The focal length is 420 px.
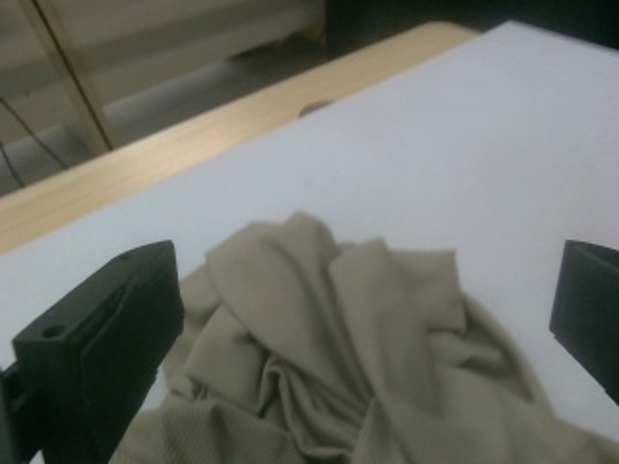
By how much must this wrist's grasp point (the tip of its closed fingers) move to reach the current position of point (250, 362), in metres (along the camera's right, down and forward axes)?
(-0.031, 0.033, 0.016)

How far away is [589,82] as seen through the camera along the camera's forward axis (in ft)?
1.162

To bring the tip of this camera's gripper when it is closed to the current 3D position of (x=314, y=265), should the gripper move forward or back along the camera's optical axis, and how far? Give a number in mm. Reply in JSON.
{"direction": "forward", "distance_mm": 33}

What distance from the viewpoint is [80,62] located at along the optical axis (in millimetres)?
1225

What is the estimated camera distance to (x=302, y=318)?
5.32 inches

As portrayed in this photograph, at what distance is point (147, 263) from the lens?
0.082m

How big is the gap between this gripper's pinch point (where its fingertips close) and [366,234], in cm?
14.1

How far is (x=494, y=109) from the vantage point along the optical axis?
0.339 meters

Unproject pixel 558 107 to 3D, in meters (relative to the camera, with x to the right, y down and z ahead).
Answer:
(0.201, -0.101, 0.332)

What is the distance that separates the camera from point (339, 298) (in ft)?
0.404

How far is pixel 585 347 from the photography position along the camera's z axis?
83 mm

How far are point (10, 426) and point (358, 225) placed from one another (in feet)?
0.720

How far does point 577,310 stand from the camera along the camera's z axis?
85mm

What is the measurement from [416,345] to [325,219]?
0.505 ft

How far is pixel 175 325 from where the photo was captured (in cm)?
9.0

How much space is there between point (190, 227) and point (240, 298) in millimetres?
140

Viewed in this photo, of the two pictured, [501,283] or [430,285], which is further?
[501,283]

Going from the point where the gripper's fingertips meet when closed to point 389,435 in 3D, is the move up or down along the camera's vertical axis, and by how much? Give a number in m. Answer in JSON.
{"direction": "down", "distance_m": 0.043}

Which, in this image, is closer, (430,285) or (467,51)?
(430,285)

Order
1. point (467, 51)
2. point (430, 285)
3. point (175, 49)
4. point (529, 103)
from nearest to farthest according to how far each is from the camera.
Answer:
point (430, 285) → point (529, 103) → point (467, 51) → point (175, 49)

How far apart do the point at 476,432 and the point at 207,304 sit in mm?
110

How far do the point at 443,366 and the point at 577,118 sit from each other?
0.280m

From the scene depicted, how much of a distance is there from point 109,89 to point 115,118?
393 mm

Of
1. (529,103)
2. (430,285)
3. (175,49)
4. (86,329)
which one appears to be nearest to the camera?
(86,329)

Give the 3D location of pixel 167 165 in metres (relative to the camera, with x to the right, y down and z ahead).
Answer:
(-0.118, -0.055, 0.353)

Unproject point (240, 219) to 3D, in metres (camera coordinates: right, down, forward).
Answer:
(-0.044, -0.008, 0.270)

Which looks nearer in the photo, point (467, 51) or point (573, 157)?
point (573, 157)
